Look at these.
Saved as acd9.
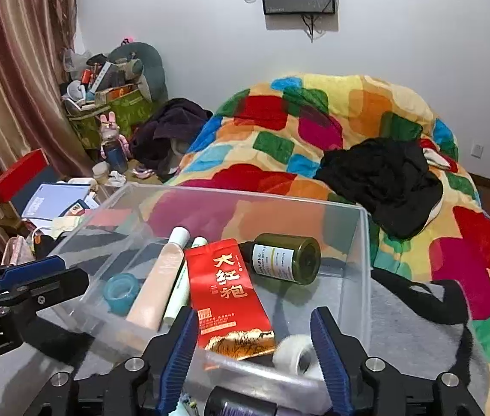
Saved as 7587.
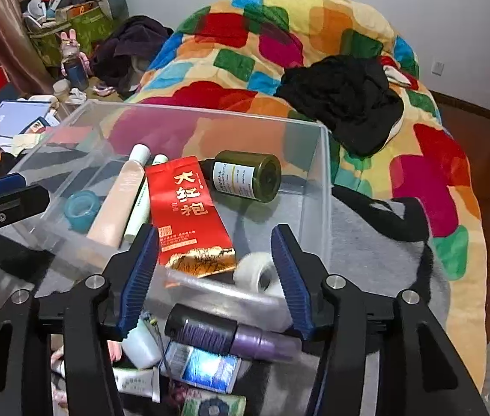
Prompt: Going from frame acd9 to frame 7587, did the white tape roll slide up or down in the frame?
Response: up

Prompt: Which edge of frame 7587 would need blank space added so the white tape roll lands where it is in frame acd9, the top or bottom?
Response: top

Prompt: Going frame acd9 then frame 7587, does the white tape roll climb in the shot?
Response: yes

